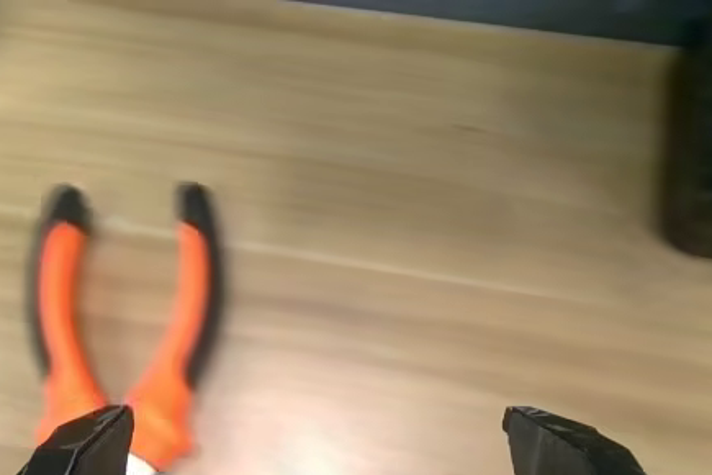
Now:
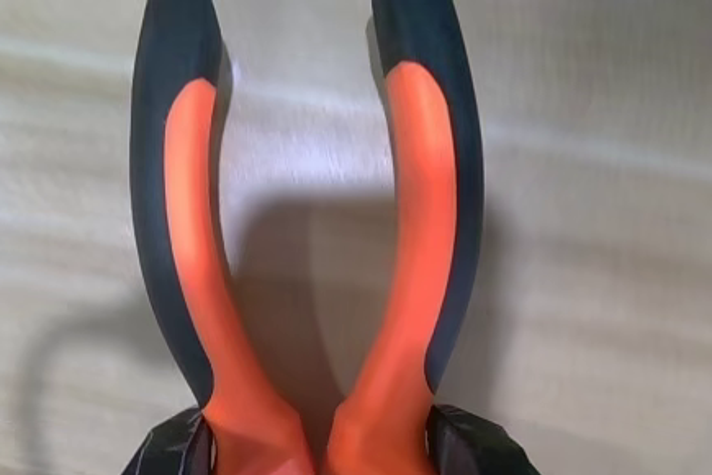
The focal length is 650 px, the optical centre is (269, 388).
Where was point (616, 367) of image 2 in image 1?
[322, 371]
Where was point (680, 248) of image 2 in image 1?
[355, 304]
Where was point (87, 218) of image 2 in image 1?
[18, 284]
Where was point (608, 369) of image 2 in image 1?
[317, 372]
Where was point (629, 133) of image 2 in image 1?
[323, 245]
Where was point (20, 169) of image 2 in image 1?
out of view
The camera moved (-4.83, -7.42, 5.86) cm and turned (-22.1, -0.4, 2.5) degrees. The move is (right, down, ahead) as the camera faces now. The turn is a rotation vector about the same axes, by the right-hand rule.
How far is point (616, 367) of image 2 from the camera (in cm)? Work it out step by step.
Match in image 1: (322, 371)
Lens distortion: small
Without the rotation = (322, 371) rotated by (22.1, 0.4, -2.5) degrees = (325, 101)
Parallax in x = 325 - 616 = -291 px
Pixels from centre = 325 - 269 = 56 px
Depth = (focal length * move right - pixels from centre * move ahead) / parallax = (650 * (-4.83) - 56 * 5.86) / (-291) = (-3139.5 - 328.16) / (-291) = -3467.66 / (-291) = 11.9 cm
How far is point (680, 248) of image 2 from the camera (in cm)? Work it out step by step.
Match in image 1: (355, 304)
Lens distortion: small
Without the rotation = (355, 304) rotated by (22.1, 0.4, -2.5) degrees = (362, 16)
Parallax in x = 362 - 680 = -318 px
Pixels from centre = 362 - 269 = 93 px
Depth = (focal length * move right - pixels from centre * move ahead) / parallax = (650 * (-4.83) - 93 * 5.86) / (-318) = (-3139.5 - 544.98) / (-318) = -3684.48 / (-318) = 11.6 cm
